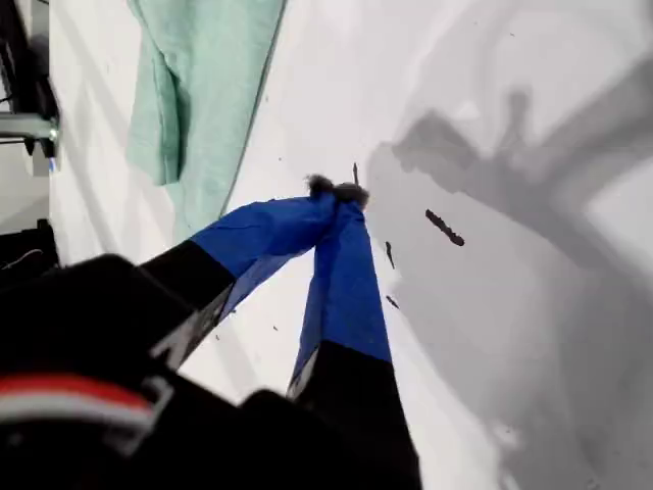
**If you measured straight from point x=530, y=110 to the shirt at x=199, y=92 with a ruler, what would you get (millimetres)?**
About 174 millimetres, straight-line.

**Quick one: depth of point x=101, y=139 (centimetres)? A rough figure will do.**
I'd say 43 centimetres.

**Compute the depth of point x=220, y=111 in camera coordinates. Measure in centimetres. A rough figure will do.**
The depth is 25 centimetres.

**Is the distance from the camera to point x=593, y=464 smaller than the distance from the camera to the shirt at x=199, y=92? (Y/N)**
Y

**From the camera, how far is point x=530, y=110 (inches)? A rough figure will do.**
About 5 inches.

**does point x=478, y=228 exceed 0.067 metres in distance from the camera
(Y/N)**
Y

